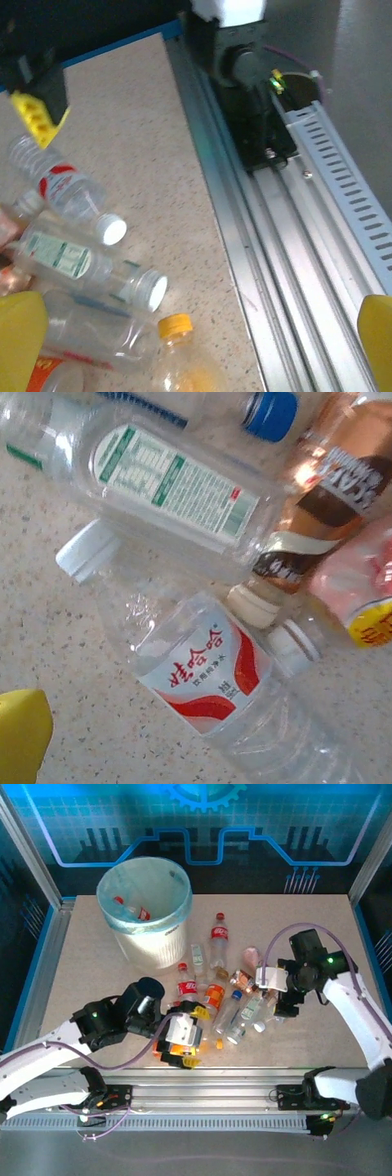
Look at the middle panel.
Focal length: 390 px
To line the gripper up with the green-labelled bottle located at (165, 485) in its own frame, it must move 2.5 cm up.
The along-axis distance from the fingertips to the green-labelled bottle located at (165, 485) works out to 10.7 cm.
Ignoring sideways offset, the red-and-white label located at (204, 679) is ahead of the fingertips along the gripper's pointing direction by 8.1 cm.
